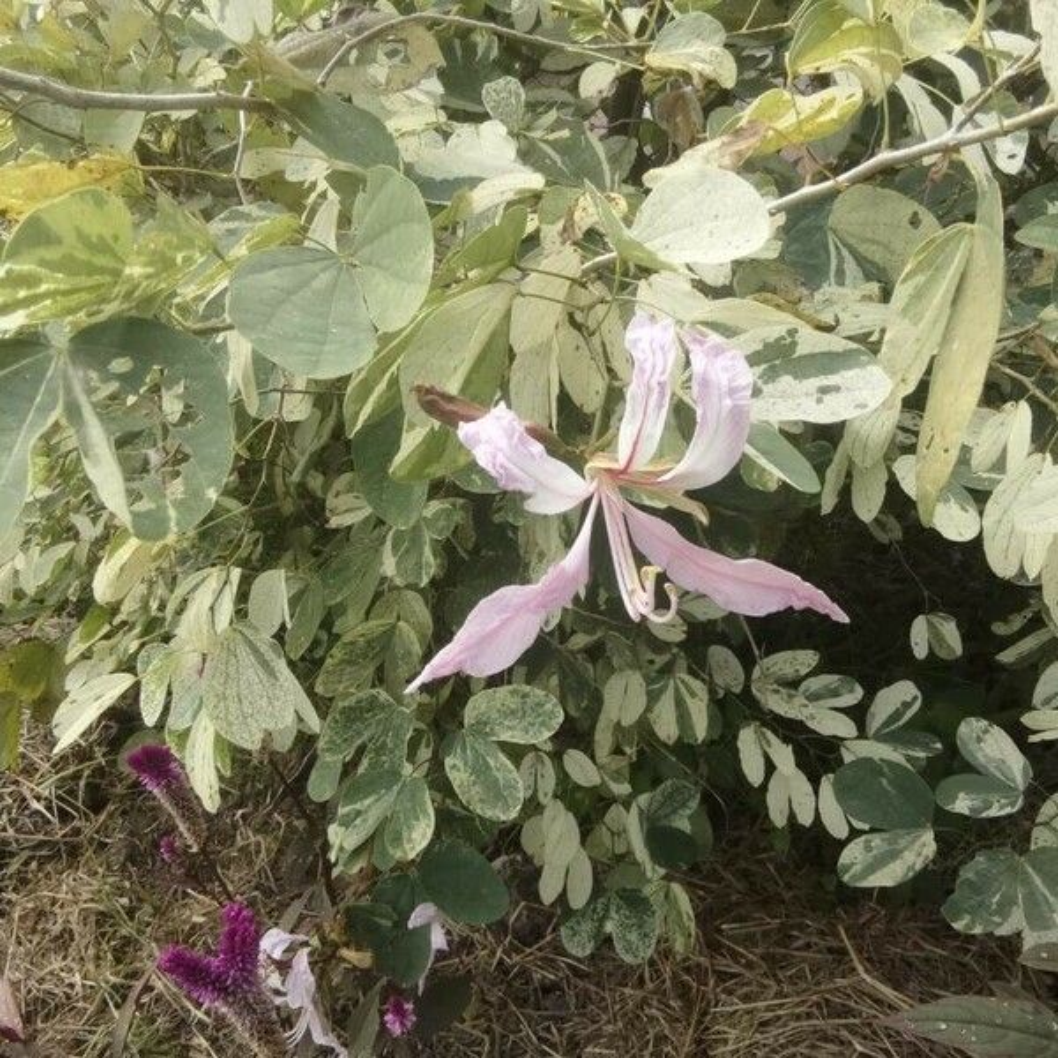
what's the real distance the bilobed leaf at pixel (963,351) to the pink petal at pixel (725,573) Around 7.5 cm.
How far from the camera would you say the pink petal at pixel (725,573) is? Around 42.6 cm.
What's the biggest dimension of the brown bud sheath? Around 3.8 cm.
